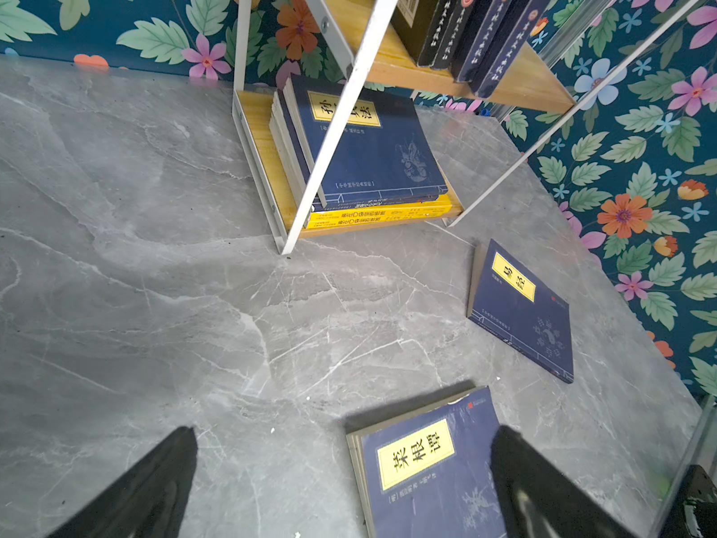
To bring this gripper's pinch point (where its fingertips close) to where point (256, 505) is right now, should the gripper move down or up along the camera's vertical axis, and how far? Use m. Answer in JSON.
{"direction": "down", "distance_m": 0.120}

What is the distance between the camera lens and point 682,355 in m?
0.65

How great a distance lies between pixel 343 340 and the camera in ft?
1.06

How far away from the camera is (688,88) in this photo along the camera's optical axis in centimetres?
57.6

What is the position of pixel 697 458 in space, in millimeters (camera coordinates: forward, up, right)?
(505, -283, 542)

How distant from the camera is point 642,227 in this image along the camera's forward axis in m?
0.66

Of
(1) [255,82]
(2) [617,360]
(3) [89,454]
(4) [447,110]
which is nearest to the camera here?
(3) [89,454]

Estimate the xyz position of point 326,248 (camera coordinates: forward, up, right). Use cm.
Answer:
(36.6, 2.4, -4.1)

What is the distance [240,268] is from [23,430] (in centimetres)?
18.4

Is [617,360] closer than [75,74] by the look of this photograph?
No

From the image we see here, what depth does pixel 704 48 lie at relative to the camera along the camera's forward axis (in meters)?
0.55

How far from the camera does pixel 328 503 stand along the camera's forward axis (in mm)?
252

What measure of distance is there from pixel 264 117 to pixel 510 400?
45.2 cm

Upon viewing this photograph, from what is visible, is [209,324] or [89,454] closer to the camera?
[89,454]

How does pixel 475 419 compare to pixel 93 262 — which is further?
pixel 475 419

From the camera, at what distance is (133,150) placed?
1.018ft

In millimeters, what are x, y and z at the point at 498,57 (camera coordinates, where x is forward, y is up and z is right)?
(200, 128, 90)

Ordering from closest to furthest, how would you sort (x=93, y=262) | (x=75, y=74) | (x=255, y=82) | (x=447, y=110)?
(x=93, y=262)
(x=75, y=74)
(x=255, y=82)
(x=447, y=110)

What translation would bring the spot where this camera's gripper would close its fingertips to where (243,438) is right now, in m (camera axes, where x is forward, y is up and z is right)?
(0.150, -0.079, -0.090)

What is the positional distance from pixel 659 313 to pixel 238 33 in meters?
0.90

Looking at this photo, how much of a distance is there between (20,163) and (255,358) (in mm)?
267

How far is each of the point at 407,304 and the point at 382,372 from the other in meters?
0.09

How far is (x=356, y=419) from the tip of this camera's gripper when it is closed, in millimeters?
218

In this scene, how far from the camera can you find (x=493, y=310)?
435mm

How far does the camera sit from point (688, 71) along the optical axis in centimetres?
57.2

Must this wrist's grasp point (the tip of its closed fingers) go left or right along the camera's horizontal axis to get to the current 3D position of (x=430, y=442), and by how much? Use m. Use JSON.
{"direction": "right", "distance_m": 0.076}

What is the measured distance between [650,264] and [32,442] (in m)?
0.96
